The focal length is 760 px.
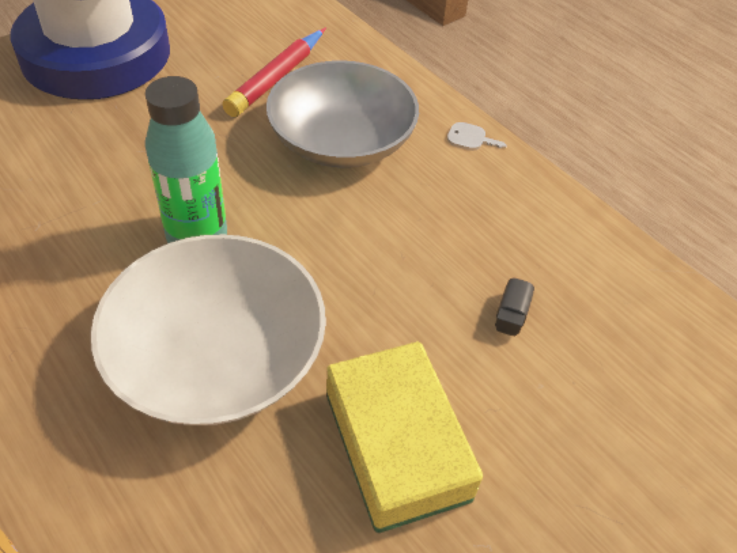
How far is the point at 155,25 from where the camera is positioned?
626mm

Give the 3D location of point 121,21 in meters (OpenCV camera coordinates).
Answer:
(-0.200, -0.207, 0.607)

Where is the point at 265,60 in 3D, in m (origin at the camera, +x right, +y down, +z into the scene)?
(-0.090, -0.190, 0.660)

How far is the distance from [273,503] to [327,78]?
0.350m

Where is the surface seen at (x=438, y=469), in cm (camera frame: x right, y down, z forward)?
(3.6, 9.9, 39.2)

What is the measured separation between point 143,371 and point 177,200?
109mm

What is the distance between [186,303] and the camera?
48.2 cm

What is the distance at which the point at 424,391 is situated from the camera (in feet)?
1.379

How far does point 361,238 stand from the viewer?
1.750ft

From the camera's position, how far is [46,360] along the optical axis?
1.501ft

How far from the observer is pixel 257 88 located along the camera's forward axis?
0.613 meters

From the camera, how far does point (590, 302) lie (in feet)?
1.666

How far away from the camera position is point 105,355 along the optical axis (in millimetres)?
428

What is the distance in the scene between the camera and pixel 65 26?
586 millimetres
